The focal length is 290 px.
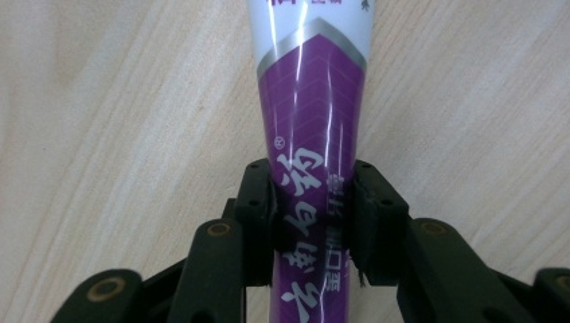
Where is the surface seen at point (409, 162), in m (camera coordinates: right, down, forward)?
(0.046, 0.000, 0.109)

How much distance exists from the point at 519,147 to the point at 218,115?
0.364ft

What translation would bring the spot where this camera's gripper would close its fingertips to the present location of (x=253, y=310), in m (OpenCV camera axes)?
(-0.023, 0.056, 0.011)

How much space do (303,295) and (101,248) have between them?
94 mm

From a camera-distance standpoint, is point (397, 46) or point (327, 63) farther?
point (397, 46)

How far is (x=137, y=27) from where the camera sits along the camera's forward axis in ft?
0.328

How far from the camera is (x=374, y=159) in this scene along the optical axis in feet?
0.357

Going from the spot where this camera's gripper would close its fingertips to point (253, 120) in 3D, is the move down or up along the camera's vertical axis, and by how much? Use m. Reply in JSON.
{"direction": "up", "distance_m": 0.023}

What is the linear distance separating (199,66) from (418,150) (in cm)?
8.5

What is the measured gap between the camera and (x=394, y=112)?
0.104 meters

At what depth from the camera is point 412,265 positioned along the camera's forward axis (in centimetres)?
6.2

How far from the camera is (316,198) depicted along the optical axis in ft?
0.243

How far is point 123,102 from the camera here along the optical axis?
0.107 meters

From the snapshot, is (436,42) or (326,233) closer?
(326,233)

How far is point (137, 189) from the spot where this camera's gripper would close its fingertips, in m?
0.068

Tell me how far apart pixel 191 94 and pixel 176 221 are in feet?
0.169

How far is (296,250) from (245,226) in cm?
1.7

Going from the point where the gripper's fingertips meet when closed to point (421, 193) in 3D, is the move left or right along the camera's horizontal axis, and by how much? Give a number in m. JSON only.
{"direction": "right", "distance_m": 0.043}

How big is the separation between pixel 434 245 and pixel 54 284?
0.509 feet

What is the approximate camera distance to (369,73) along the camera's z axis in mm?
101

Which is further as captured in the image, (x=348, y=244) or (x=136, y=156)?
(x=136, y=156)

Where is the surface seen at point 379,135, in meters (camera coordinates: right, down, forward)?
(0.034, -0.010, 0.106)

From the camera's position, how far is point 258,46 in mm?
72

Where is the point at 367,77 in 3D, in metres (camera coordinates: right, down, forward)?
(0.029, -0.029, 0.101)

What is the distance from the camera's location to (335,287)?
0.259 ft
